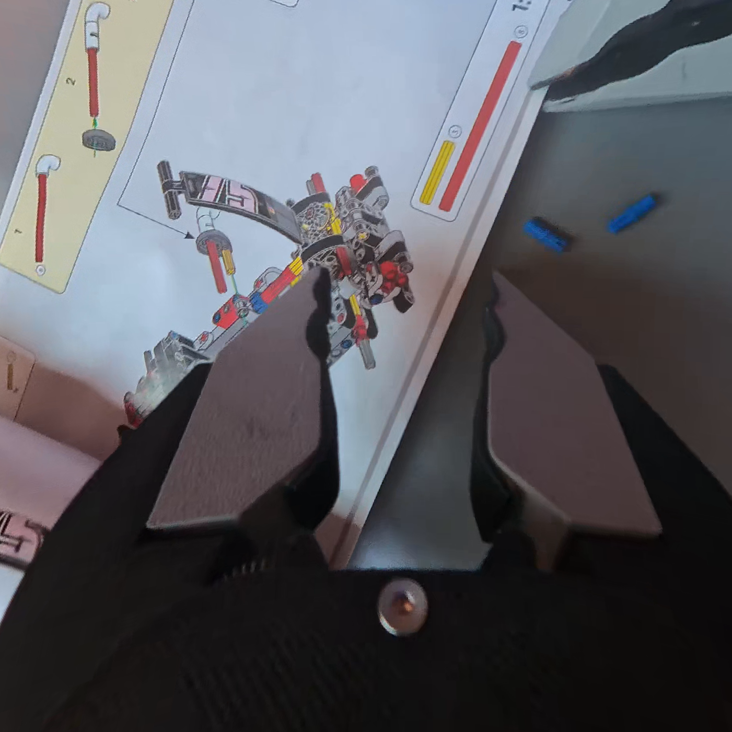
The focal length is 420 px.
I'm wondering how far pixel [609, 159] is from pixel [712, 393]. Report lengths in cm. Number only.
8.8
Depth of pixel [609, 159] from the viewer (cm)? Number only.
13.0
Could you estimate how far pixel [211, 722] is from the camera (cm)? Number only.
4.8
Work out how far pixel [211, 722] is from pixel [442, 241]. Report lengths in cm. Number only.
13.4
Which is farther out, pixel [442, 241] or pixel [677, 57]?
pixel [442, 241]
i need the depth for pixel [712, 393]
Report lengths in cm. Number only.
13.4
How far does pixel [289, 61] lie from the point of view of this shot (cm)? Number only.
15.0
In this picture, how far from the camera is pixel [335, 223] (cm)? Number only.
15.5
